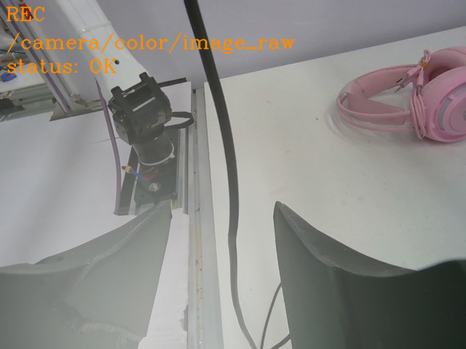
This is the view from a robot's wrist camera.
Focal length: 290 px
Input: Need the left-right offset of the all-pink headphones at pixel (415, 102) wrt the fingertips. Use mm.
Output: right 262
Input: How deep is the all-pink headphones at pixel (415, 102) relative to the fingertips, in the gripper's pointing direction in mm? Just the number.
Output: 256
